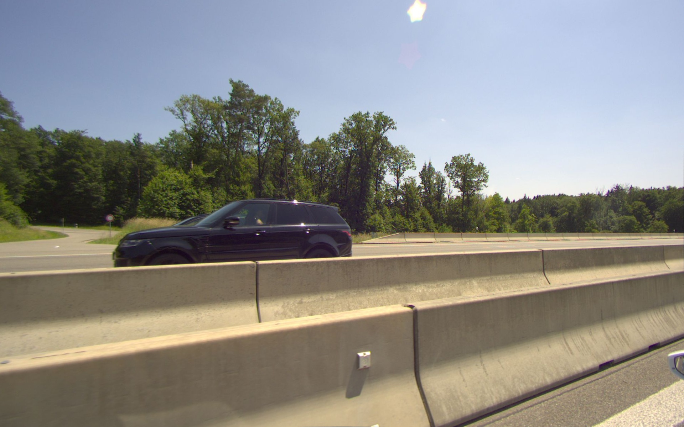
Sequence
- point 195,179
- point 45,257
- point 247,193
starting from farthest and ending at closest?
point 247,193
point 195,179
point 45,257

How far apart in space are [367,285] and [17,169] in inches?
2989

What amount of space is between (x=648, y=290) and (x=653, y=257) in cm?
731

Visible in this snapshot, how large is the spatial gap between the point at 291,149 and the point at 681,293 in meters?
59.0

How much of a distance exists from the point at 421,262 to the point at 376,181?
222 ft

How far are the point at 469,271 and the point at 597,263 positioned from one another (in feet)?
14.8

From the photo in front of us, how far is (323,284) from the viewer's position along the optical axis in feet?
15.5

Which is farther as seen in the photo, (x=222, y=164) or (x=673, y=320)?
(x=222, y=164)

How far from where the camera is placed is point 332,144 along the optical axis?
2618 inches

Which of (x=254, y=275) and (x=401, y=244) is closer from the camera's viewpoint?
(x=254, y=275)

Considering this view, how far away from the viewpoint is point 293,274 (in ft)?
14.8

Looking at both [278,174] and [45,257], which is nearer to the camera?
[45,257]

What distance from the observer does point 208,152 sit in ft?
164

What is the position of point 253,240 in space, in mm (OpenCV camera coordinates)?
(-1898, 480, 7300)

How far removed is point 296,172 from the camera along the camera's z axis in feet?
196

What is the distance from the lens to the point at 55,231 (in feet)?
210

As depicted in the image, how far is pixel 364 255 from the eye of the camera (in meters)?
5.12

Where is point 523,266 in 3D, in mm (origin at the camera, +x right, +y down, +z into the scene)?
(3585, 977, 7025)

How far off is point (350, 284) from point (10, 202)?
67.5 metres

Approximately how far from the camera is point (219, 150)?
2147 inches

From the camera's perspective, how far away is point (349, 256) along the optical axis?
5.04 m

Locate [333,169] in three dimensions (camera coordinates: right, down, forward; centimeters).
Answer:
(-217, -916, 7106)

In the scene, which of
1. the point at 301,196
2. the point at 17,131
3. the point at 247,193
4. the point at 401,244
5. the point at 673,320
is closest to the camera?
the point at 673,320
